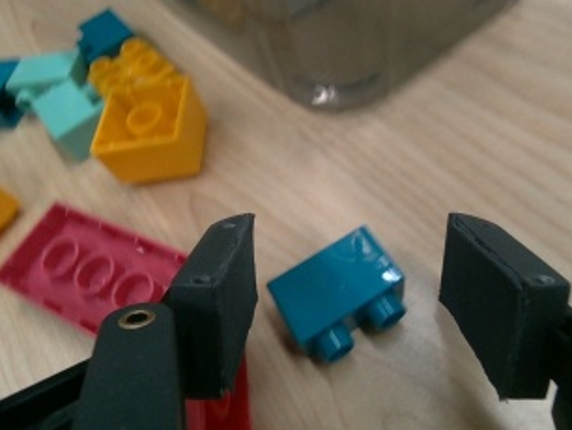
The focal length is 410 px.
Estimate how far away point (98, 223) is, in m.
0.133
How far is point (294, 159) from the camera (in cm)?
14.9
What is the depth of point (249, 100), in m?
0.170
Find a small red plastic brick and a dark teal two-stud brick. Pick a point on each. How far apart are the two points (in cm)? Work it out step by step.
Small red plastic brick: at (85, 268), depth: about 12.5 cm
Dark teal two-stud brick: at (339, 292), depth: about 10.6 cm
Offset in the image plane: about 7.8 cm
Depth offset = 12.5 - 10.6 = 1.9 cm
Distance = sqrt(offset in the image plane^2 + depth offset^2) = sqrt(7.8^2 + 1.9^2) = 8.0 cm
